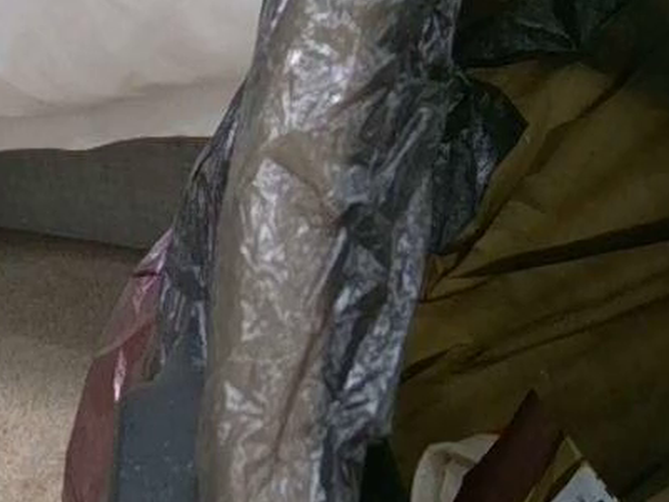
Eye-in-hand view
From the viewpoint of this photo, the surface at x=34, y=124 is 23in away.
From the viewpoint of this photo, the surface at x=344, y=100 is 5in away.
From the viewpoint of this photo, the surface at x=566, y=25 is 9in away.
From the viewpoint of this photo, the surface at x=412, y=72 is 5in away.
From the viewpoint of this photo, the surface at x=344, y=14 is 5in away.
From the viewpoint of this photo, the surface at x=5, y=64 is 21in away.
From the lens, the surface at x=54, y=25 is about 21in away.
distance from the surface at x=566, y=25 to the surface at x=34, y=124 is roughly 18in
